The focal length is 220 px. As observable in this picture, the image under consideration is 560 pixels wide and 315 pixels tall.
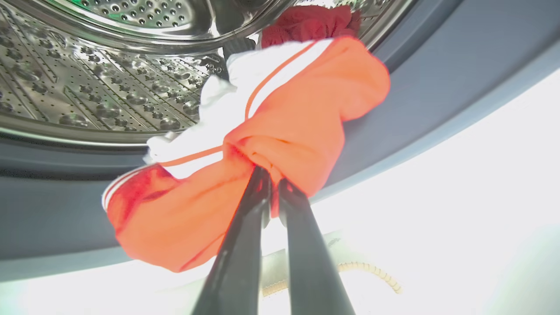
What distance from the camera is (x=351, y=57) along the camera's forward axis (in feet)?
0.395

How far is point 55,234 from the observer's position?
152 millimetres

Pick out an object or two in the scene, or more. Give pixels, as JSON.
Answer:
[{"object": "darker red cloth", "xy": [310, 22]}, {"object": "perforated steel drum", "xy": [87, 96]}]

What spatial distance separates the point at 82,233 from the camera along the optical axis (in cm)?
16.2

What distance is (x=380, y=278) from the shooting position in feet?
1.018

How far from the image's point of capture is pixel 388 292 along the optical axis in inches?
12.41
